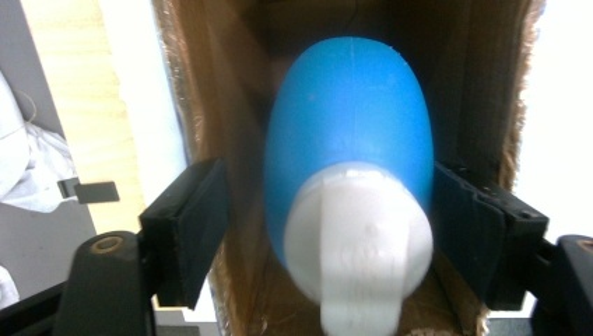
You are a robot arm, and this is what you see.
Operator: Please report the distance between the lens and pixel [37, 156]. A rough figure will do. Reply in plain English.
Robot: Looking through the camera, pixel [37, 156] is about 97 cm away.
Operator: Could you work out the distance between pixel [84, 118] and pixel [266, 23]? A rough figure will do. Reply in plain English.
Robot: The vector from pixel [84, 118] to pixel [266, 23] has a length of 20 cm.
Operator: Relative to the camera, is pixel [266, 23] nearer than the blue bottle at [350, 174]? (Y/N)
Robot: N
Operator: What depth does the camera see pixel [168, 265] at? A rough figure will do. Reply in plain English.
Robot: Along the camera's viewing axis, pixel [168, 265] is 7 cm out.
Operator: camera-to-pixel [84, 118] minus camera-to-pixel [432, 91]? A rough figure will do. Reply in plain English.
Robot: The additional distance from the camera to pixel [84, 118], beyond pixel [432, 91], is 16 cm.
